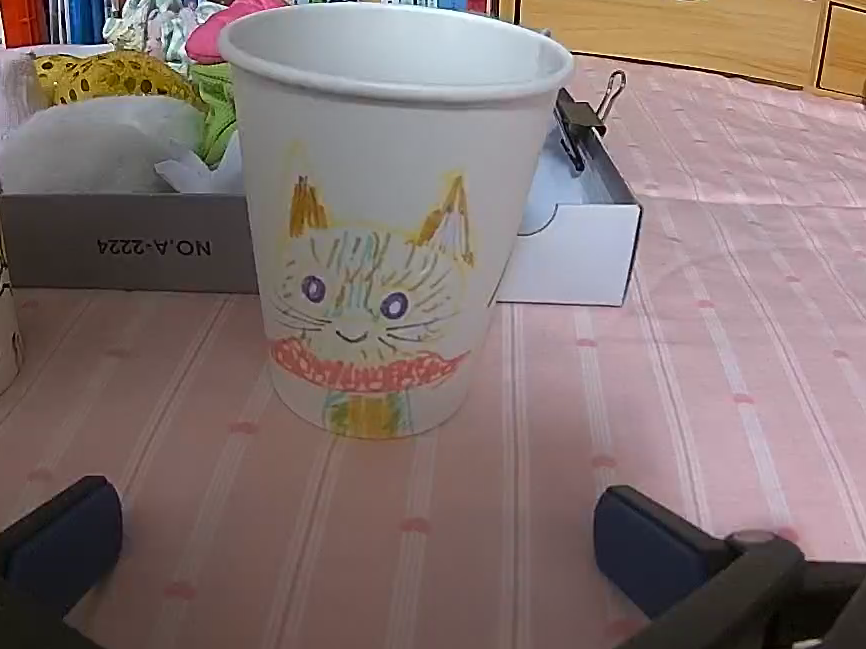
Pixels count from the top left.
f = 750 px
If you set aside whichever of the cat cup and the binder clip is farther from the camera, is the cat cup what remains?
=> Yes
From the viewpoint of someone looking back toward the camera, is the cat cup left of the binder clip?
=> No
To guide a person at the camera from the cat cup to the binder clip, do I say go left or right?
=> Right
